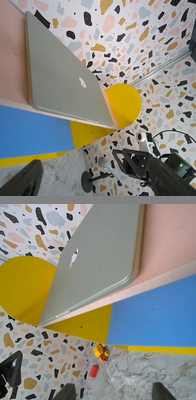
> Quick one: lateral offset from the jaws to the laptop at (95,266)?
23 mm left
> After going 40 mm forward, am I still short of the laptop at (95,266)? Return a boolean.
true
